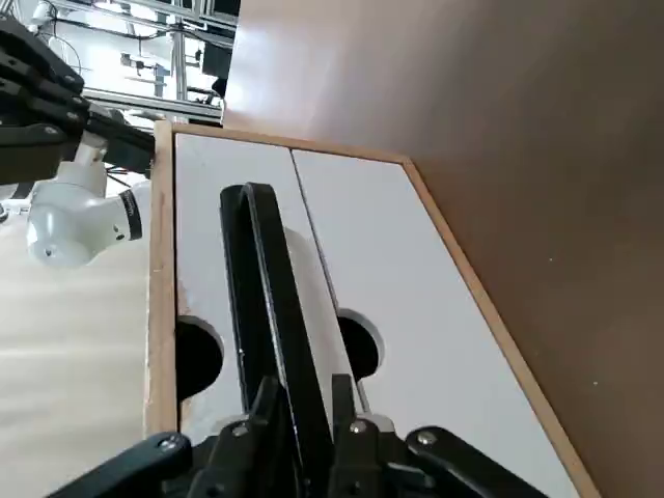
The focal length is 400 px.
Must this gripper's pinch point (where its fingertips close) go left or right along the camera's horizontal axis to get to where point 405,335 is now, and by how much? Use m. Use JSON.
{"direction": "right", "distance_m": 0.048}

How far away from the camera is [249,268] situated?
7.82 inches

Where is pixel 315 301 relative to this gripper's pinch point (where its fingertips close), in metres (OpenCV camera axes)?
(-0.001, -0.028, 0.059)

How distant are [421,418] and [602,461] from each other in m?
0.10

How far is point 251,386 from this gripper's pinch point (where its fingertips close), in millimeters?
27

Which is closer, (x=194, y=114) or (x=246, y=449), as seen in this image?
(x=246, y=449)

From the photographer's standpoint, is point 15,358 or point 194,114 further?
point 194,114

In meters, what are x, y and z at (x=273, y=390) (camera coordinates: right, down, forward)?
(-0.020, 0.047, 0.135)

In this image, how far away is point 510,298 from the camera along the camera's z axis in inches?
9.96

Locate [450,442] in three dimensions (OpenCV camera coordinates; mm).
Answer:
(30, 48, 101)

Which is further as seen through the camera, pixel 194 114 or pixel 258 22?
pixel 194 114

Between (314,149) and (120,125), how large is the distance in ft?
0.44

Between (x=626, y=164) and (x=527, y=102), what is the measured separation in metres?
0.07

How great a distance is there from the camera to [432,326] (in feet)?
0.76

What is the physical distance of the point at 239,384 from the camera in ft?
0.56

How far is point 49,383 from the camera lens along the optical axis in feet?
3.64

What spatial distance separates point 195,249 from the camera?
0.21 metres

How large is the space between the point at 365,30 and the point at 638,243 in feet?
1.19

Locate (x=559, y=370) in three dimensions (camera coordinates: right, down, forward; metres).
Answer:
(0.125, 0.067, 0.221)

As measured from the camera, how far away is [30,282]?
1.20 meters

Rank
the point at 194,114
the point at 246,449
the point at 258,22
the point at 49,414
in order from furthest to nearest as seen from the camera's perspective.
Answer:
the point at 194,114, the point at 49,414, the point at 258,22, the point at 246,449

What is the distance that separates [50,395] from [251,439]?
51.10 inches

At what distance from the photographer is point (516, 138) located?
25.3 cm

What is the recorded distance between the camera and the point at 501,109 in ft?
0.86

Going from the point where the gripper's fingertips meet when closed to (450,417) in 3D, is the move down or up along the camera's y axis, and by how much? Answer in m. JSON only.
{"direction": "down", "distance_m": 0.027}

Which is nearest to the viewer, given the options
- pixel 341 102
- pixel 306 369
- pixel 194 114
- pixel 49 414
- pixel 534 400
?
pixel 306 369

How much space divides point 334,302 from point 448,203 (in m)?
0.14
